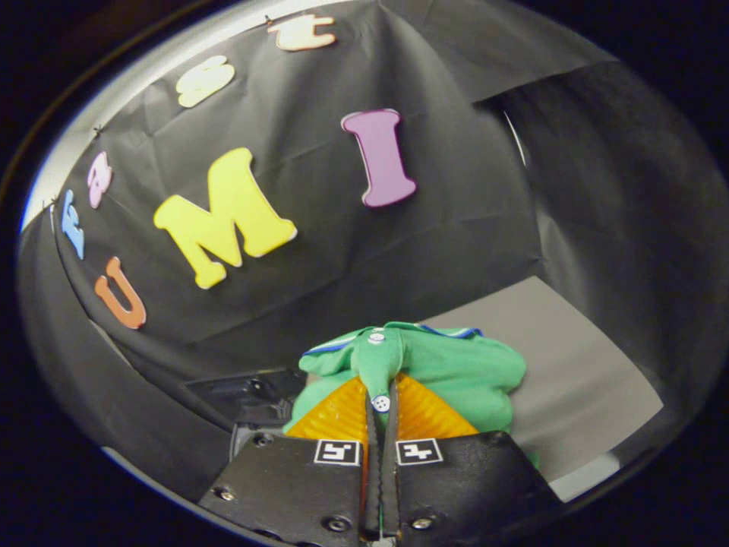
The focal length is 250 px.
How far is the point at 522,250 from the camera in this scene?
1.959 ft

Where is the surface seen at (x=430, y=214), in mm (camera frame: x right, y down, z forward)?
(166, -172, 589)

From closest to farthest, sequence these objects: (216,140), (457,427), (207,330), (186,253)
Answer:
(457,427) → (216,140) → (186,253) → (207,330)

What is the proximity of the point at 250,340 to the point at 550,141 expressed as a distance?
1037 millimetres

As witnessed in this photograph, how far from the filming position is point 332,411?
9.4cm

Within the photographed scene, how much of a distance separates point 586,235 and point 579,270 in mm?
124

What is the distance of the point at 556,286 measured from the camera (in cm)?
56.1

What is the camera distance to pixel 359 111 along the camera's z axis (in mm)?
448

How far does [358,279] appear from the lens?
0.664 m

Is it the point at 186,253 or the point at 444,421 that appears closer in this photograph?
the point at 444,421

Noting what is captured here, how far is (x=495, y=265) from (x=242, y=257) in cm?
69.7

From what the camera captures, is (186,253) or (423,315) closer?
(186,253)

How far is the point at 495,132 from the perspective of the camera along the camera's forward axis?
1.426 feet

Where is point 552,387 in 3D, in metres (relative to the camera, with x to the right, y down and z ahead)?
(0.174, 0.124, 0.153)

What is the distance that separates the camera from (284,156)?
19.07 inches

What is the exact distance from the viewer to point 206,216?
51.7cm

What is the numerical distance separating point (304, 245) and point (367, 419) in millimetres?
553
